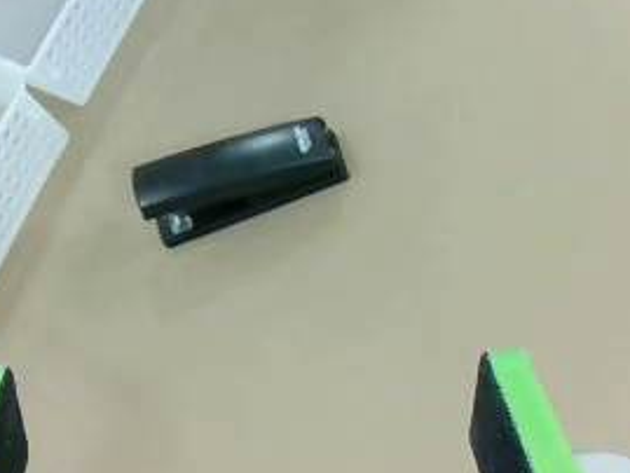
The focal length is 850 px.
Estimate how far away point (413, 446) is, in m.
0.415
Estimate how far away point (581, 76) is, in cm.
45.7
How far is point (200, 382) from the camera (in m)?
0.471
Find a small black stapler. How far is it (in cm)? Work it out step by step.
Position in the image: (200, 190)
Endpoints: (140, 211), (338, 145)
Span in pixels = sqrt((338 - 140)^2 + (211 - 145)^2) = 209 px
True span ≈ 11.5 cm
Distance = focal length * true span / span in pixels = 850 * 11.5 / 209 = 46.8 cm
